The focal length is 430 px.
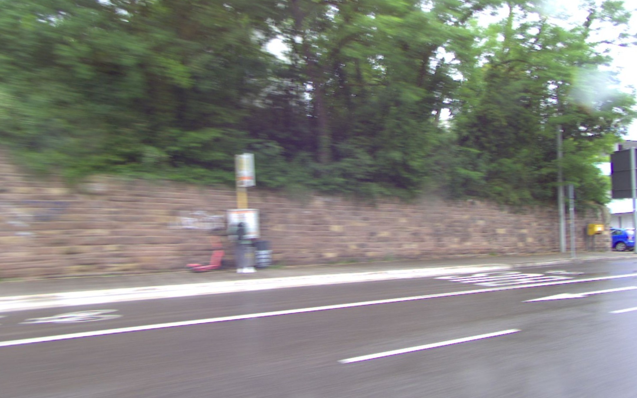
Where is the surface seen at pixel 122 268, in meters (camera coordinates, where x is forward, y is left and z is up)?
(11.48, 5.39, -1.84)

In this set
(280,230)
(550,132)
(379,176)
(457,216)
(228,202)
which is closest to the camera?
(228,202)

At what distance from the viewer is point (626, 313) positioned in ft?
24.6

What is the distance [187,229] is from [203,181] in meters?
1.47

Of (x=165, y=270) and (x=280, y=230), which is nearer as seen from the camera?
(x=165, y=270)

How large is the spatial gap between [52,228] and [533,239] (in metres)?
21.1

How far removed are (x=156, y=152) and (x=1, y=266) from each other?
461 cm

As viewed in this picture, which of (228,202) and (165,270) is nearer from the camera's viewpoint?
(165,270)

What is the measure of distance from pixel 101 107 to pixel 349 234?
9018 millimetres

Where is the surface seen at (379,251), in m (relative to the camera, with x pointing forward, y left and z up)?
(16.48, -2.34, -1.93)

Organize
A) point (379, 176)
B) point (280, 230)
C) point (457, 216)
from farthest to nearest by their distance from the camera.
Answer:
point (457, 216) > point (379, 176) > point (280, 230)

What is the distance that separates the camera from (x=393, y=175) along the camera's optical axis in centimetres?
1836

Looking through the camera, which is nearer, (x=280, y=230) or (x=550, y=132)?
(x=280, y=230)

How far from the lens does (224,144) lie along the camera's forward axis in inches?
531

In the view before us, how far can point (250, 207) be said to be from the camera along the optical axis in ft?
43.7

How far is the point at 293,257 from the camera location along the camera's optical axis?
14404 mm

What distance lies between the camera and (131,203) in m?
11.8

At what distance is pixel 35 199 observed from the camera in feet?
34.7

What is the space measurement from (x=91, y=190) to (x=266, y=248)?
526 cm

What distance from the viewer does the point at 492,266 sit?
52.3 ft

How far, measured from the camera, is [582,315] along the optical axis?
732 centimetres

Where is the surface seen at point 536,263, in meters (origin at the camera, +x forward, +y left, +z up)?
(17.08, -8.54, -2.46)

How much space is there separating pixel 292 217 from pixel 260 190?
4.84 ft
